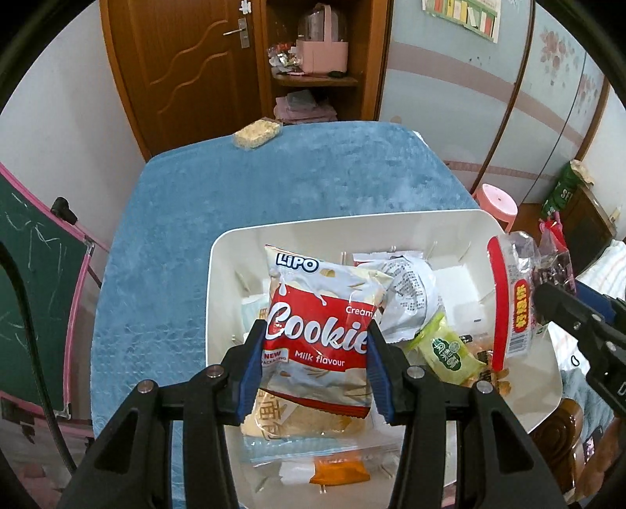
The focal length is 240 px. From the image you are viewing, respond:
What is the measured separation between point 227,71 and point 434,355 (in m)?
1.484

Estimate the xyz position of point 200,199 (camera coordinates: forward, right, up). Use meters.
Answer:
(0.363, -0.185, 0.110)

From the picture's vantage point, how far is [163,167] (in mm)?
425

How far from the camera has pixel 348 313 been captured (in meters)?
0.107

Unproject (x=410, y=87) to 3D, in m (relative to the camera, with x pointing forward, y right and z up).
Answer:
(0.658, 0.369, 0.657)

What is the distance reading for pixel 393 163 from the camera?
41.5cm

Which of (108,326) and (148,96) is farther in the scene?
(148,96)

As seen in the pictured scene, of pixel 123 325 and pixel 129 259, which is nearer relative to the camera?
pixel 123 325

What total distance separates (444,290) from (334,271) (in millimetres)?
223

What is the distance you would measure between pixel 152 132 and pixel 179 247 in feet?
4.596

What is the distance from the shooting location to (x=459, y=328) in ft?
0.793

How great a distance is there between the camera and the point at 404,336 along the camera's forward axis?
209 millimetres

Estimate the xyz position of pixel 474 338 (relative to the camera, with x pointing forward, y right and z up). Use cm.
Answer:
(19.6, 16.6, -7.4)

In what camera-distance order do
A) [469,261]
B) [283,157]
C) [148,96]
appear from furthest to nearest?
1. [148,96]
2. [283,157]
3. [469,261]

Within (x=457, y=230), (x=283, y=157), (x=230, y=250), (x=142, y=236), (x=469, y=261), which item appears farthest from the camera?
(x=283, y=157)

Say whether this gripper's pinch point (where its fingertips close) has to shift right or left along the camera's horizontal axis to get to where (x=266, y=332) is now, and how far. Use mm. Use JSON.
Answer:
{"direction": "left", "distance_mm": 19}

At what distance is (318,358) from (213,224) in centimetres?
29.1

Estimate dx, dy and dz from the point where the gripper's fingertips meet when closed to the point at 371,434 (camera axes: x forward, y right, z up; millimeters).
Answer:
(3, 42, -83)

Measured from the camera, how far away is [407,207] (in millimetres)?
350

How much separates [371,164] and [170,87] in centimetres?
132.4

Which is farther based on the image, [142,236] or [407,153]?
[407,153]

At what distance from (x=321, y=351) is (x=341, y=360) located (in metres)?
0.010

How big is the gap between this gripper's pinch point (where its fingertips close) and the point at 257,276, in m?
0.153

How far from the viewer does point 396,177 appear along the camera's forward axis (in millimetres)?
391

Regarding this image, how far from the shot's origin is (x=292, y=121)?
95.9 cm

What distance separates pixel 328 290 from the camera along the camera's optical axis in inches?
4.33

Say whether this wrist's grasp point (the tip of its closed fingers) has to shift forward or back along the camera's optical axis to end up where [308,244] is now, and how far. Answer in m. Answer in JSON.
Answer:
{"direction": "forward", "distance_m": 0.113}
